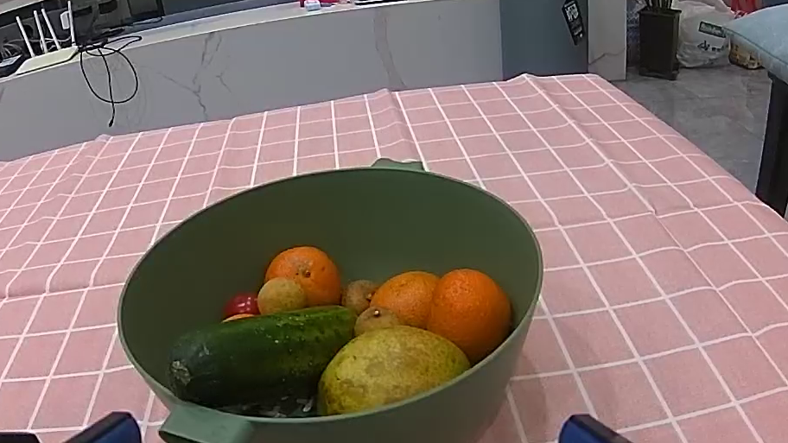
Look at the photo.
To put the dark green cucumber near (267, 350) at the TV console near (187, 65), which way in the frame must it move? Answer with up or down.
up
Hey, can you tell me if the dark green cucumber near (267, 350) is narrower than 2 inches? Return a boolean.
True
Locate the dark green cucumber near (267, 350) first; is the yellow-green pear-like fruit near (386, 370) on its left or right side in the image?
right
Would a person carrying the green bowl near (422, 202) over to the TV console near (187, 65) have to move it toward the right or the left side of the photo?
left
Compared to the green bowl near (422, 202), is the TV console near (187, 65) down or up on screen?
up
The TV console near (187, 65) is the goal; which way does the green bowl near (422, 202) move relative to the camera: farther or closer?
farther
For reaching the TV console near (187, 65), does the yellow-green pear-like fruit near (386, 370) go up or down in the picture?
up
